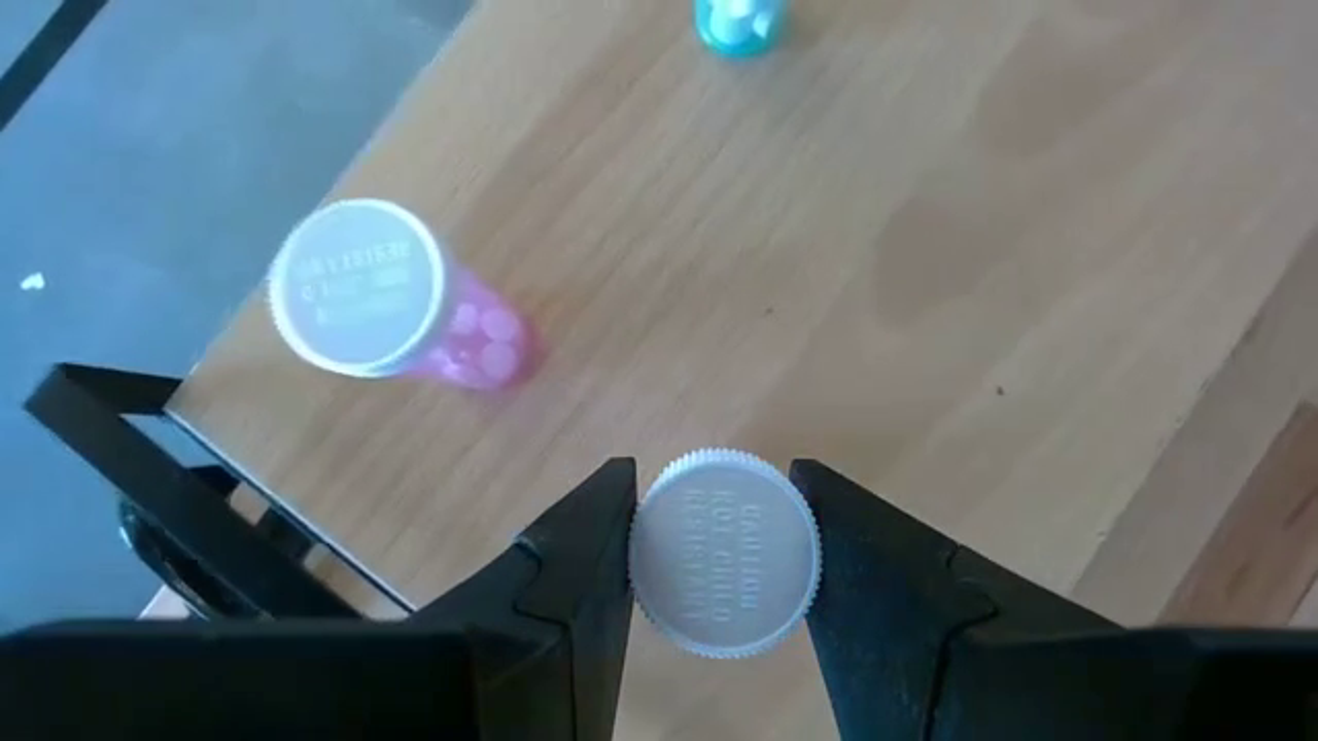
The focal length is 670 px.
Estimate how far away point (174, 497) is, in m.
0.124
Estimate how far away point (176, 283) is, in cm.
121.1
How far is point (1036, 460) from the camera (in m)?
0.148
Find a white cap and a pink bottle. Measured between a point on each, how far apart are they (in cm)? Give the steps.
White cap: pixel (725, 558), depth ≈ 8.9 cm
Pink bottle: pixel (386, 311), depth ≈ 9.5 cm
Difference across the image ≈ 5.9 cm
Depth difference = 9.5 − 8.9 = 0.6 cm
Straight-line distance = √(difference across the image² + depth difference²) = √(5.9² + 0.6²) = 5.9 cm
